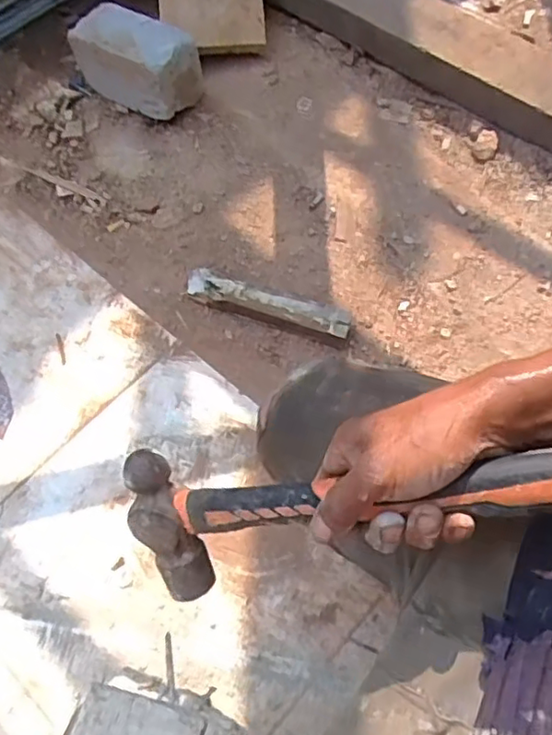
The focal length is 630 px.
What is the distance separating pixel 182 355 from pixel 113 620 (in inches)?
12.78

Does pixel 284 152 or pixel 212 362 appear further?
pixel 284 152

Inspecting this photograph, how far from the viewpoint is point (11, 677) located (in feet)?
2.16

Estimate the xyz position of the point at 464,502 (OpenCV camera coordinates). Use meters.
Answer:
(0.109, 0.078, 0.362)

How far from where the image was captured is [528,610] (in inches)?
15.52

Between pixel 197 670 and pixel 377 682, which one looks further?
pixel 197 670

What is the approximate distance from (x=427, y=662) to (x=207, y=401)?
0.44m

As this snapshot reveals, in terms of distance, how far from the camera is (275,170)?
94.6 centimetres

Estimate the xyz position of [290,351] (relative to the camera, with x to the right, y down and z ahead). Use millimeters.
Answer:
(19, -21, 816)

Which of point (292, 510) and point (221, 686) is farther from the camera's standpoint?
point (221, 686)

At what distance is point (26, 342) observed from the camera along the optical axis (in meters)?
0.83

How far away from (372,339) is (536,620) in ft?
1.56

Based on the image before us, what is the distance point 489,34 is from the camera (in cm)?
97.4

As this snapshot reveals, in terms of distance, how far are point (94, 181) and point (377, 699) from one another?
78.4 cm

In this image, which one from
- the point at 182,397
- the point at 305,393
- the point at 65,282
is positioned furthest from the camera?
the point at 65,282

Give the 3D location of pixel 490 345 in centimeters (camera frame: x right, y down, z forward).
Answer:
(27.7, -2.8, 81.4)

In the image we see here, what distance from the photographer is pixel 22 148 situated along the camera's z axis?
958mm

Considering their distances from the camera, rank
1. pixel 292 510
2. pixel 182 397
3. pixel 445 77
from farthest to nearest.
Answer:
pixel 445 77, pixel 182 397, pixel 292 510

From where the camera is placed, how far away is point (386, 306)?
846 mm

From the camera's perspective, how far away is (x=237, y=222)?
91.4cm

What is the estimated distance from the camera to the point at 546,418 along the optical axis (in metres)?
0.35

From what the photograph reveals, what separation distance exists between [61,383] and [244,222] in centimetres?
34.2

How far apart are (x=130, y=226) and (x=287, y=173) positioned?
0.24 metres
